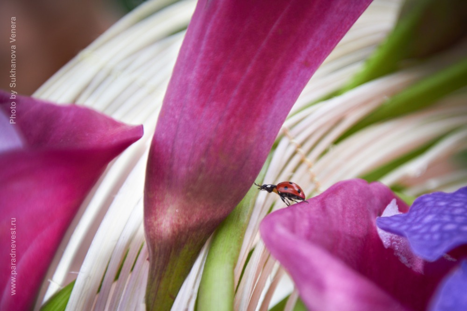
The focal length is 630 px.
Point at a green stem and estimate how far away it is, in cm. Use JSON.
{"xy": [226, 257], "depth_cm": 10.9}
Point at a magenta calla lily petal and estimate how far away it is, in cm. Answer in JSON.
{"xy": [348, 252], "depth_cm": 9.2}
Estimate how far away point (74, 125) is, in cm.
10.1
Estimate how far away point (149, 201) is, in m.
0.11
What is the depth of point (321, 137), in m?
0.14
